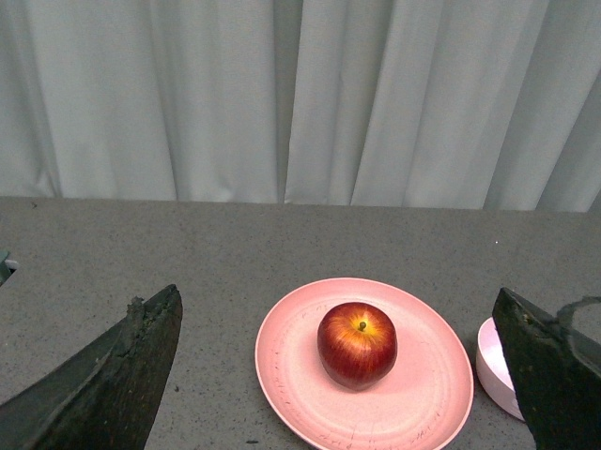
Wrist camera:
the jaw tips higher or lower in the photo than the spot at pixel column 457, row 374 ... higher
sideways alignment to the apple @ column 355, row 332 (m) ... right: 0.044
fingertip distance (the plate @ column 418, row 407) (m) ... 0.328
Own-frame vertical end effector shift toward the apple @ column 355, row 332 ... down
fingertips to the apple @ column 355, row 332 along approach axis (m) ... 0.185
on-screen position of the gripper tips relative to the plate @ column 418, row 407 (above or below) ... above
